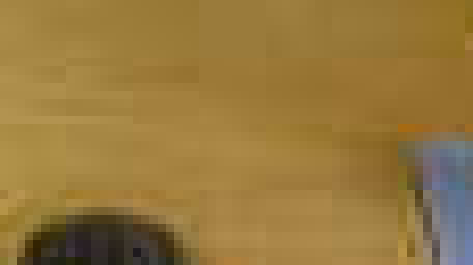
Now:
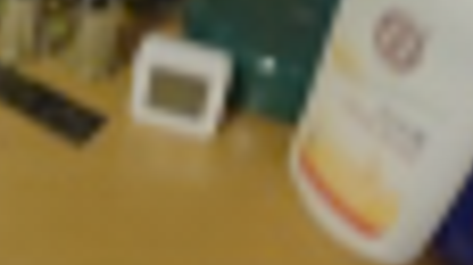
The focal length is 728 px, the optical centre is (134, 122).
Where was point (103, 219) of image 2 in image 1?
out of view
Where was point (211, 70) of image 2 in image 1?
out of view
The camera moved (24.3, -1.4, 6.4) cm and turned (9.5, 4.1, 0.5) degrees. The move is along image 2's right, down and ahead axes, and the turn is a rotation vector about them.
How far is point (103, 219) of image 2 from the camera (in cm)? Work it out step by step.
In image 1: out of view, so can't triangulate
Depth by eye ≈ 31.3 cm
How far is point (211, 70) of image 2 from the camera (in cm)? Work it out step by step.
In image 1: out of view, so can't triangulate
Depth by eye ≈ 33.6 cm
